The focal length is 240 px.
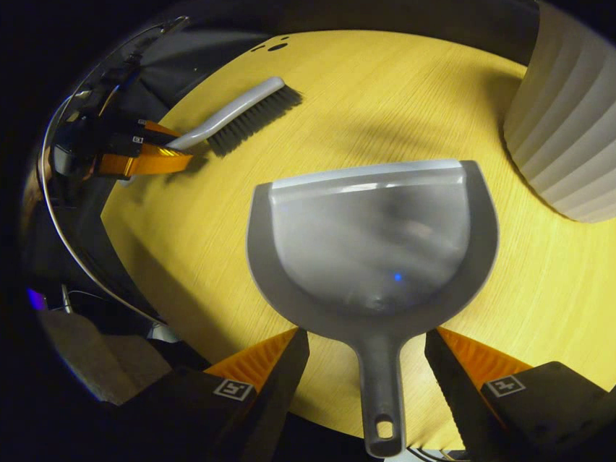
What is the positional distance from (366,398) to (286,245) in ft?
0.463

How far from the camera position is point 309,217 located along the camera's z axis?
0.626 ft

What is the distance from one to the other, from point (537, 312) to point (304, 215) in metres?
0.236

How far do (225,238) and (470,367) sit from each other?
0.237 m

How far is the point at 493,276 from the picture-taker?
143 millimetres

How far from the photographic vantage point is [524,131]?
11.9 cm

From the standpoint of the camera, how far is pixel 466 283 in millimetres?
127

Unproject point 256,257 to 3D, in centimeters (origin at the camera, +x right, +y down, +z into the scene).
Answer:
(-4.0, 2.2, 17.1)

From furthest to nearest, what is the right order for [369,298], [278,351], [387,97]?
[387,97] → [369,298] → [278,351]

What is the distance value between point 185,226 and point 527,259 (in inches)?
14.50

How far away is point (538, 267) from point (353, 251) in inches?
6.84

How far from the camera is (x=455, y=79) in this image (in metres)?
0.207

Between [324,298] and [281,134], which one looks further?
[281,134]

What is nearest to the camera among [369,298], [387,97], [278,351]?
[278,351]

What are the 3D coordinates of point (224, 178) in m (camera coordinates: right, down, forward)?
(-0.102, -0.070, 0.259)

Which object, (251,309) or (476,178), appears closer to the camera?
(476,178)

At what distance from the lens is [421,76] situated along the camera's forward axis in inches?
8.78

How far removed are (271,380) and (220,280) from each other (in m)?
0.156

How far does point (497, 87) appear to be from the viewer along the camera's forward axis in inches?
7.27

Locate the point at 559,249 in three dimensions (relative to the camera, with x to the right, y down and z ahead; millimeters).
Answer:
(234, 19, 120)

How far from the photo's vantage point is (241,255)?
0.223m

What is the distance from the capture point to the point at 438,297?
0.141 m

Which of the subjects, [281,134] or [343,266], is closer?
[343,266]
